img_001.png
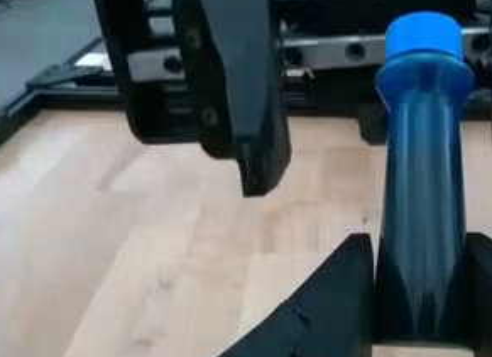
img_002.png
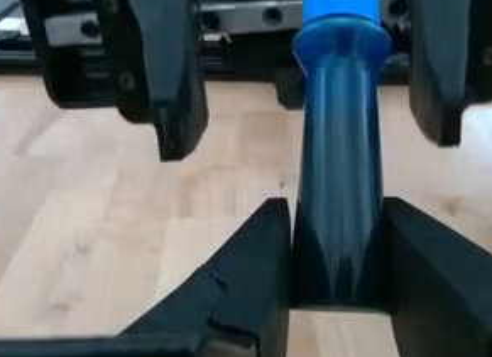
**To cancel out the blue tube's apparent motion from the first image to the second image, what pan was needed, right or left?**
left

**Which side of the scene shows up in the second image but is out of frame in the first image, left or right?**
right

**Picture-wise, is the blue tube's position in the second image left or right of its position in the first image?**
left

